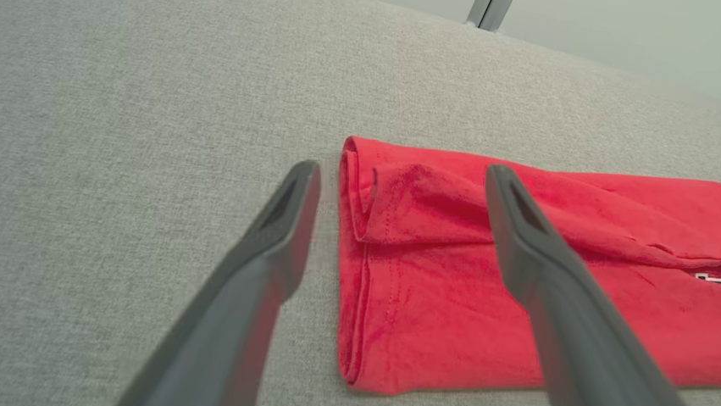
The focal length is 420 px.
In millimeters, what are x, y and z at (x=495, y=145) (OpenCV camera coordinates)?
(101, -43, 299)

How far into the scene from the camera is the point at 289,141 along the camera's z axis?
0.25 meters

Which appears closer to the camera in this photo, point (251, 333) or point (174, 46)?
point (251, 333)

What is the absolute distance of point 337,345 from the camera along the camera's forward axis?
196 mm

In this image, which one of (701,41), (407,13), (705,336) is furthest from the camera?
(701,41)

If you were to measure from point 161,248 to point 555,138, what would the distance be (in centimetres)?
29.3

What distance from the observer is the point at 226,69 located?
0.927ft

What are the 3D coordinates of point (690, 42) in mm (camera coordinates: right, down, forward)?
(731, -351, 811)

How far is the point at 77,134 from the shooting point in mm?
224

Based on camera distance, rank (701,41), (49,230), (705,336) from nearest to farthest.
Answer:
(49,230), (705,336), (701,41)

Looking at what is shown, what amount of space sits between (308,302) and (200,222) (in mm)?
66

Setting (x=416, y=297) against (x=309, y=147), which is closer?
(x=416, y=297)

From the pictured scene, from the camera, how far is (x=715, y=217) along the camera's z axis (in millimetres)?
295

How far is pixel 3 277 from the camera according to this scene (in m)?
0.18

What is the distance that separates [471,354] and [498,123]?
0.618 ft

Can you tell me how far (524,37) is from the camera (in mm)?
827

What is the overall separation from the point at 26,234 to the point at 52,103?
86 millimetres

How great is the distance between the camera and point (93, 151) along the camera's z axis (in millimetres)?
220

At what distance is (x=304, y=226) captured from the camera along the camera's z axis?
90 millimetres

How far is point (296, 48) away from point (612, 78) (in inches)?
15.20

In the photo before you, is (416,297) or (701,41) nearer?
(416,297)

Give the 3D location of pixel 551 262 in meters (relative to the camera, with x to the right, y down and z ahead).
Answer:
(0.035, 0.011, 0.075)

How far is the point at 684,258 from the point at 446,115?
18.3cm
